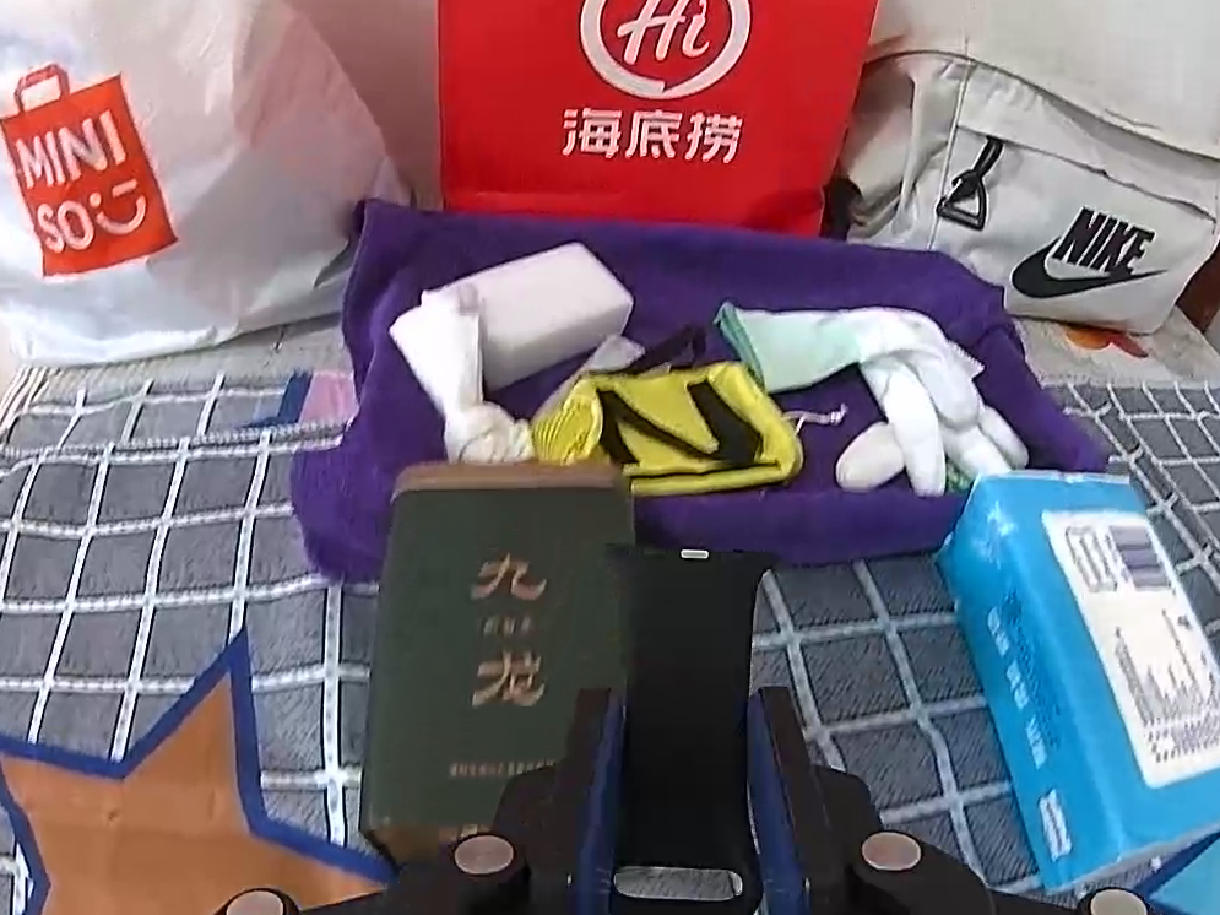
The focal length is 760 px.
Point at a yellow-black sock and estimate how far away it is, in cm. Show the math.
Pixel: (683, 434)
Opposite edges: (532, 439), (793, 423)
Apparent size = sqrt((793 - 532)**2 + (439 - 423)**2) = 261 px
Physical size ~ 10.7 cm
Depth = focal length * physical size / apparent size = 760 * 10.7 / 261 = 31.2 cm
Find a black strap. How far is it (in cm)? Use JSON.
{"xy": [689, 661], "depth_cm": 12.6}
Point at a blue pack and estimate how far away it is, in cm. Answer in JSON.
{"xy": [1100, 673], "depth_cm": 22.7}
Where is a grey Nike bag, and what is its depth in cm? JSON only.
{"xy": [1051, 207], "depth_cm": 41.9}
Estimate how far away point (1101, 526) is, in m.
0.271
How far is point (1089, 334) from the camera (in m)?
0.495
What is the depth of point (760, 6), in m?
0.318
